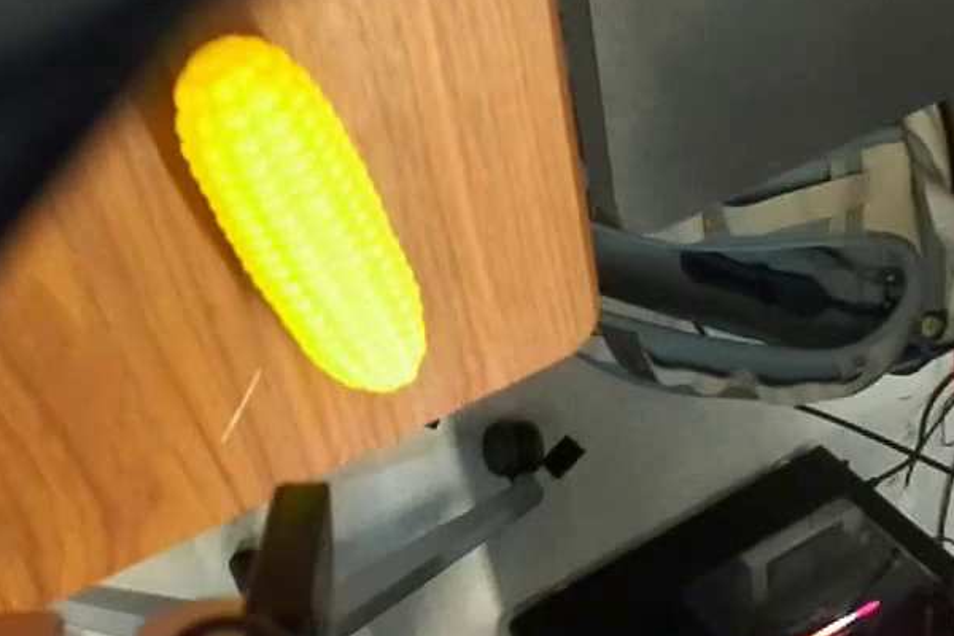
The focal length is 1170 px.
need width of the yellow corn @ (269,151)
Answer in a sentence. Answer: A grasp on the yellow corn @ (269,151) requires a jaw opening of about 3.3 cm.
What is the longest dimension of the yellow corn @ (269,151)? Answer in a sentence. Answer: The overall length of the yellow corn @ (269,151) works out to 8.9 cm.
